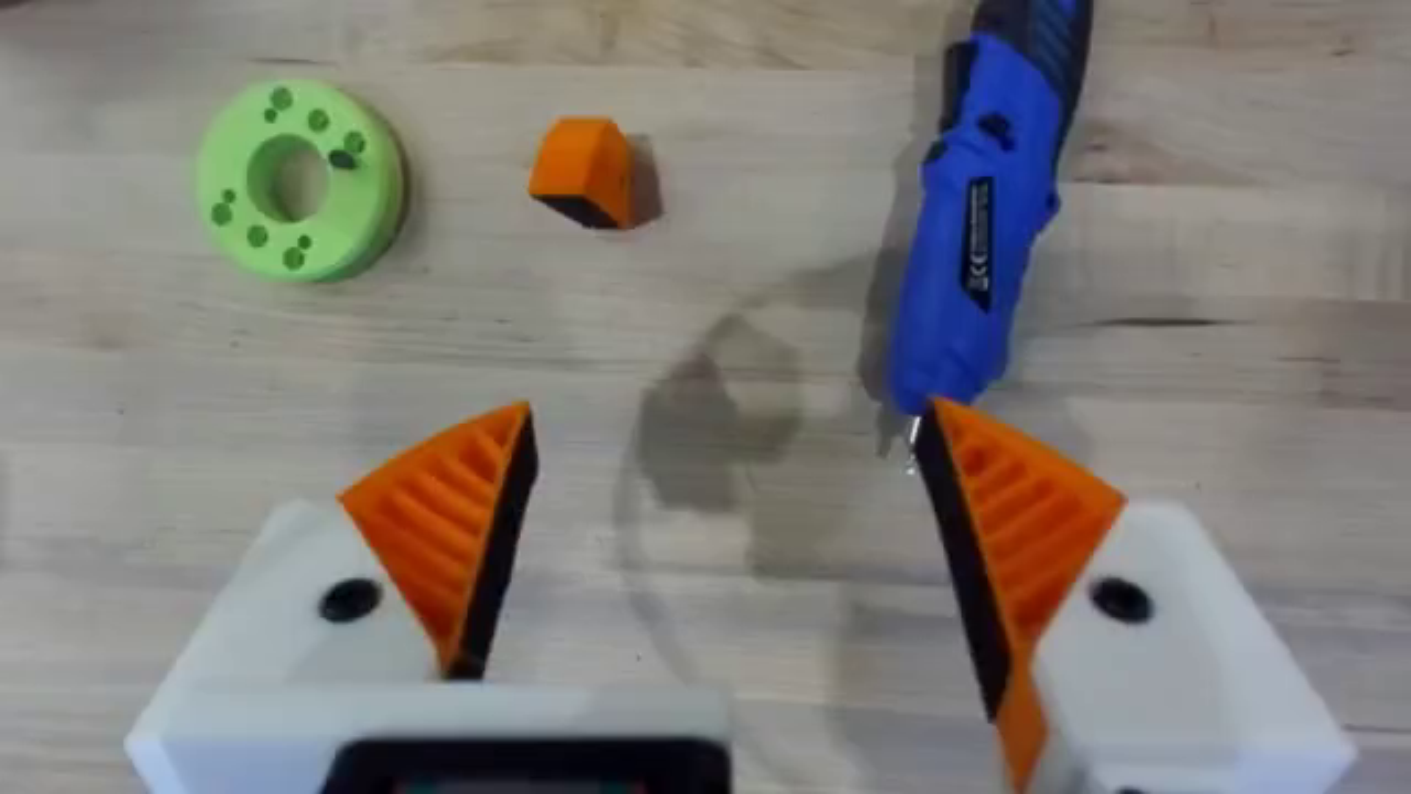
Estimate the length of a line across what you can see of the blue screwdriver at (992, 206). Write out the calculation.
True size ~ 5.0 cm
Endpoints: (924, 193), (1049, 218)
Apparent size = sqrt((1049 - 924)**2 + (218 - 193)**2) = 127 px
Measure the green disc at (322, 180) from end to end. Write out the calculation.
True size ~ 8.9 cm
Endpoints: (199, 180), (402, 180)
Apparent size = 402 - 199 = 203 px
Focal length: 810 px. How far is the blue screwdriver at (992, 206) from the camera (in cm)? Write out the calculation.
Distance = focal length * true size / apparent size = 810 * 5.0 / 127 = 31.9 cm
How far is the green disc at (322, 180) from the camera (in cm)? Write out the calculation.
Distance = focal length * true size / apparent size = 810 * 8.9 / 203 = 35.5 cm
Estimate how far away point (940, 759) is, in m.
0.363
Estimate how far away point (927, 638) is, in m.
0.360
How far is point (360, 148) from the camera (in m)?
0.350
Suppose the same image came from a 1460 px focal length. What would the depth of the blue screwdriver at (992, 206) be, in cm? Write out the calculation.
Distance = focal length * true size / apparent size = 1460 * 5.0 / 127 = 57.5 cm
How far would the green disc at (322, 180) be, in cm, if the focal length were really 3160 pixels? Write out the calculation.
Distance = focal length * true size / apparent size = 3160 * 8.9 / 203 = 138.5 cm
